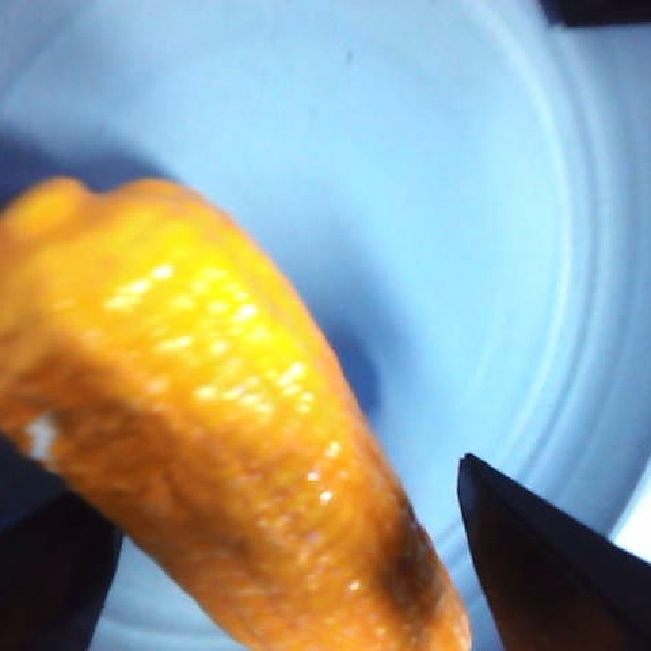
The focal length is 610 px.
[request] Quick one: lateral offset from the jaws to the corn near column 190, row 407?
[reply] 1.6 centimetres to the left, approximately.
